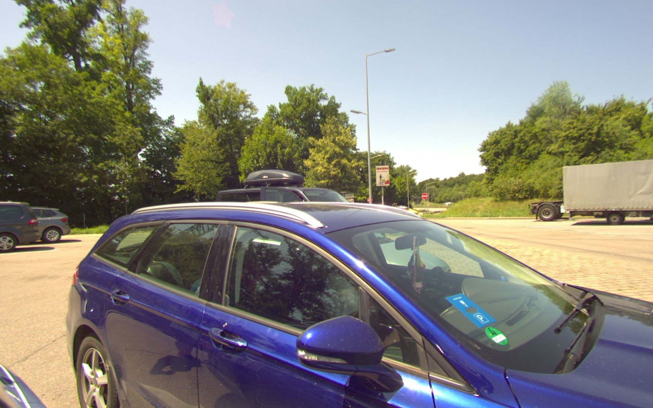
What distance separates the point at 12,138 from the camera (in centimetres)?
2526

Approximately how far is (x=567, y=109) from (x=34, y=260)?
4887 cm

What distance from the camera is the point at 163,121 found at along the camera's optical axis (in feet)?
141

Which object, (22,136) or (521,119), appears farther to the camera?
(521,119)

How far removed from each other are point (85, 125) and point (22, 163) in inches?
222

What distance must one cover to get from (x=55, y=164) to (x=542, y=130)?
5235 cm

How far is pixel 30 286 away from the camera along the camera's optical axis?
6.99 meters

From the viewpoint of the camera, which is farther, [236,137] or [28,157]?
[236,137]

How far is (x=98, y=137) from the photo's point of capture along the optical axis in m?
27.8

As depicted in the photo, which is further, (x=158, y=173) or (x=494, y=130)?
(x=494, y=130)

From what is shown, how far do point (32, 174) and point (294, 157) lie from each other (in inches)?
794

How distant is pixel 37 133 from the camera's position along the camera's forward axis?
74.3ft

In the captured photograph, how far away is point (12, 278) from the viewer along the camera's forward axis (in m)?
7.72

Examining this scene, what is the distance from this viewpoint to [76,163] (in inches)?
1004

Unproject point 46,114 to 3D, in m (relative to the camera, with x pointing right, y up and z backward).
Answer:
(-19.88, 6.18, -25.77)

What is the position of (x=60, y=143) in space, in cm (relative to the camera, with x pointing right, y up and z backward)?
(-1818, 403, -2478)

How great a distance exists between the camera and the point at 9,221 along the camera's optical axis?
12354 millimetres

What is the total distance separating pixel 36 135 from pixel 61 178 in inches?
121

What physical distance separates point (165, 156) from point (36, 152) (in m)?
13.2

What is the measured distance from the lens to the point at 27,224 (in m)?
12.7

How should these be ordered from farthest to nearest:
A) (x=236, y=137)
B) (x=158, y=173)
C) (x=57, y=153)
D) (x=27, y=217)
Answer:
1. (x=236, y=137)
2. (x=158, y=173)
3. (x=57, y=153)
4. (x=27, y=217)

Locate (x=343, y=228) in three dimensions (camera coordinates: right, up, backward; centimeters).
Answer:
(11, -16, -251)

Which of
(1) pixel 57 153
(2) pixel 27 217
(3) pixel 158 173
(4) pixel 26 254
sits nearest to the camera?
(4) pixel 26 254
